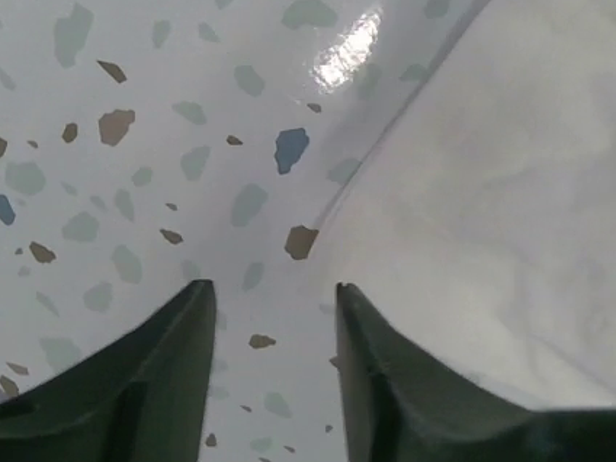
- estimated depth of the point at <286, 378>: 0.26 meters
- the point at <491, 225> depth value: 0.20 meters
- viewer distance to the point at <63, 327>: 0.28 meters
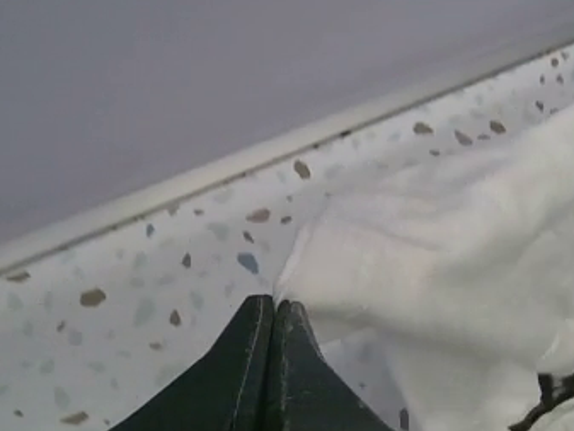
- estimated depth of the point at <278, 230>: 0.56 meters
- the point at <225, 373> depth value: 0.10 meters
- viewer distance to the point at <33, 40>: 0.39 meters
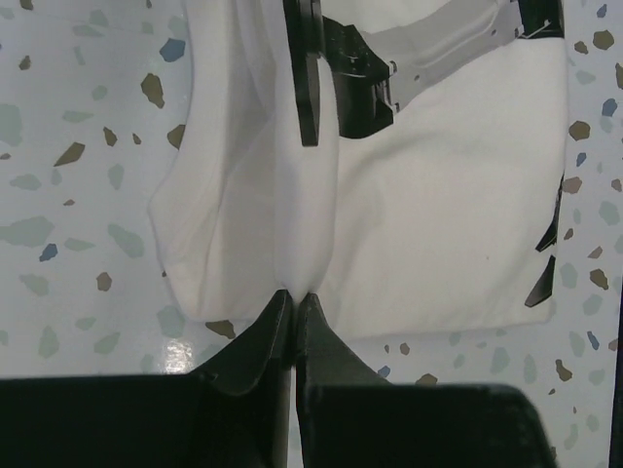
- estimated depth of the point at <530, 126>: 0.23 meters
- the point at <392, 193> depth value: 0.22 meters
- viewer distance to the point at <198, 157>: 0.21 meters
